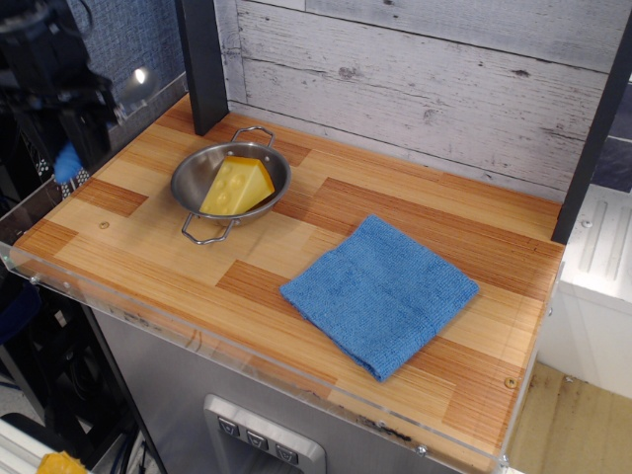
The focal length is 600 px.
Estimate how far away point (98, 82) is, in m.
0.390
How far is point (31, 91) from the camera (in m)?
0.393
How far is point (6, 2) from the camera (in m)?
0.355
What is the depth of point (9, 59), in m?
0.383
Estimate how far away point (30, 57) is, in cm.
37.6
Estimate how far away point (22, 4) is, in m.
0.358
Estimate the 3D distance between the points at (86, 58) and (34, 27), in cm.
5.4
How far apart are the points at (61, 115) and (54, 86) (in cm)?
2.6
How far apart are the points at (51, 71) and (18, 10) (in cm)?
4.1
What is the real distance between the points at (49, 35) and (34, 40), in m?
0.014
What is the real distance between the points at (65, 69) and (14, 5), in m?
0.051
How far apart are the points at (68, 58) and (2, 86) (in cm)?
5.1
